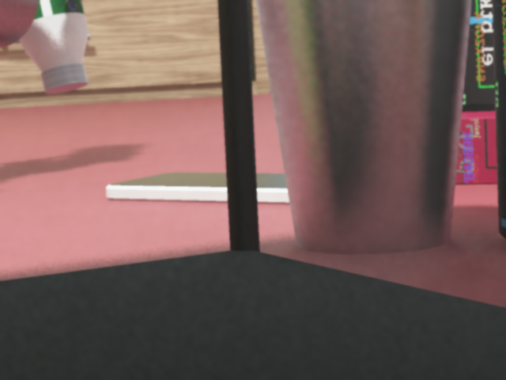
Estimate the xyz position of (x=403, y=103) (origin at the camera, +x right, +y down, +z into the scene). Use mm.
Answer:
(57, -33, 544)

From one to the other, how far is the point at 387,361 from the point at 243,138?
0.19 metres

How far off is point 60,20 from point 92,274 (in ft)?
1.62

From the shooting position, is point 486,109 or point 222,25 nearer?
point 222,25

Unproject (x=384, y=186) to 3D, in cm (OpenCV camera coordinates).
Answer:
(5.0, -0.1, 55.0)

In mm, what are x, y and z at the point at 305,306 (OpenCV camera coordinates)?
(15, 34, 418)

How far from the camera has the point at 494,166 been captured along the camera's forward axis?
2.515 feet

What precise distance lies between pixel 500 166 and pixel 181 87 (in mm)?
1393

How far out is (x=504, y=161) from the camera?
553 millimetres

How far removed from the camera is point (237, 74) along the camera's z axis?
0.52 metres

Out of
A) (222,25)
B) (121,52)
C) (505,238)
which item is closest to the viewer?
(222,25)

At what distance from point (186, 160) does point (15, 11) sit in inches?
6.87

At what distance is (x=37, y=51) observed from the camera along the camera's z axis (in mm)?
966

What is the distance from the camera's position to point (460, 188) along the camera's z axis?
75.9 centimetres

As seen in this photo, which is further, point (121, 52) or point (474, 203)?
point (121, 52)

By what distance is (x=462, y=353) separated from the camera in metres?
0.35

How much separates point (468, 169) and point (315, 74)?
0.802ft

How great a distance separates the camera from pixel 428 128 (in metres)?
0.55

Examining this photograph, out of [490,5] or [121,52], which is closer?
[490,5]

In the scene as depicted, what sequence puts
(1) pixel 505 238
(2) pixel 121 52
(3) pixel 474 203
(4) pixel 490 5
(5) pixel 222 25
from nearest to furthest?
(5) pixel 222 25, (1) pixel 505 238, (3) pixel 474 203, (4) pixel 490 5, (2) pixel 121 52

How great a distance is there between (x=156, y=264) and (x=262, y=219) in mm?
170

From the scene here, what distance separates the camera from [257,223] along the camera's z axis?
53.1cm

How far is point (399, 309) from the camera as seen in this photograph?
0.41 meters
